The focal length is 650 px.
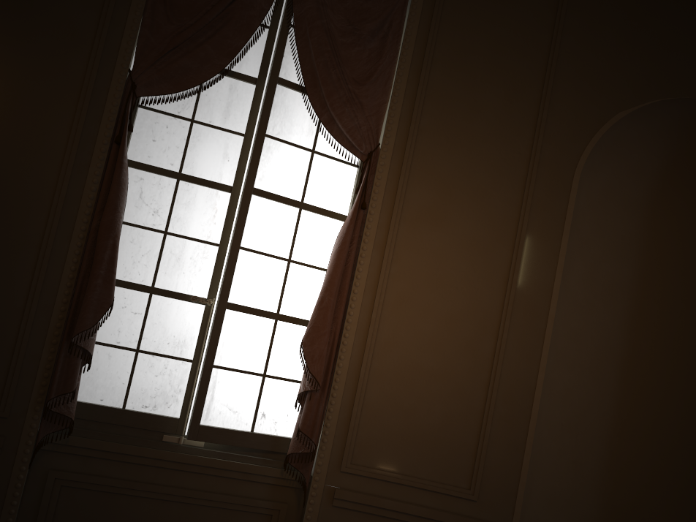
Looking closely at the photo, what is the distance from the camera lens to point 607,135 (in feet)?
11.1

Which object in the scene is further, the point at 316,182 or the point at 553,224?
the point at 316,182

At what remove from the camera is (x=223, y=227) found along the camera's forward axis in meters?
3.51

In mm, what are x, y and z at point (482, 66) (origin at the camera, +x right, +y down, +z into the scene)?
(726, -1047, 3546)

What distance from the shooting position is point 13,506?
2.92 metres

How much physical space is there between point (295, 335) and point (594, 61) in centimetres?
216

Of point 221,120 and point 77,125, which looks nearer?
point 77,125

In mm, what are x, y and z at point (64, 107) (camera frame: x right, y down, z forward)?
(-1315, -712, 3110)

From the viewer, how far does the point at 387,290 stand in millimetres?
3375

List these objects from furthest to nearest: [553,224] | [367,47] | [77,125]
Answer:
[367,47] > [553,224] > [77,125]

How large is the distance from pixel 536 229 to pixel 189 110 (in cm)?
194

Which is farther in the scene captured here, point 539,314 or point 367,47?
point 367,47

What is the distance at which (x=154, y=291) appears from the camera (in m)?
3.40

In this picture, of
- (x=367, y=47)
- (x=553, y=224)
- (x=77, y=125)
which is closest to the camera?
(x=77, y=125)

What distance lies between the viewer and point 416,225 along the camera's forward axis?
3425 millimetres

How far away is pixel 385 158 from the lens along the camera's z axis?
348 cm

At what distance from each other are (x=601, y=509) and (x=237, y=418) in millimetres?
1995

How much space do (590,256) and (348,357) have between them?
1440mm

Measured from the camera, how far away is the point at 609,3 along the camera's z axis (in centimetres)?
348

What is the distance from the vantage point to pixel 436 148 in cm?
349

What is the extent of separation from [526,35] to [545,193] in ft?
2.91

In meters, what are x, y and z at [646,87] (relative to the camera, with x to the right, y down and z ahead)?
(1.53, -0.89, 3.33)

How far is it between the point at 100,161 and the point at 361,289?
4.61ft
